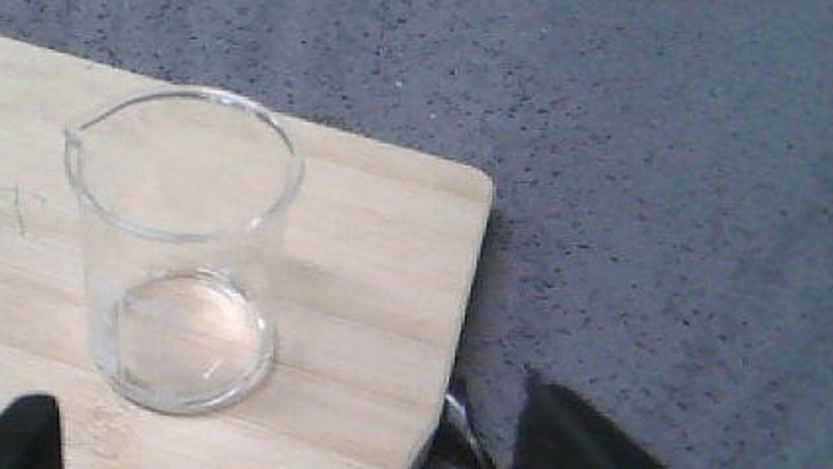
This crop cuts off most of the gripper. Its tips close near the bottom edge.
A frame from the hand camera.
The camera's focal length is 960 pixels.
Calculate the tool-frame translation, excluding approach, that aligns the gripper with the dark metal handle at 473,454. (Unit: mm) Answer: 42 mm right, 70 mm down.
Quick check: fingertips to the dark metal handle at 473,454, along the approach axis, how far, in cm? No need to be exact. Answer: About 10 cm.
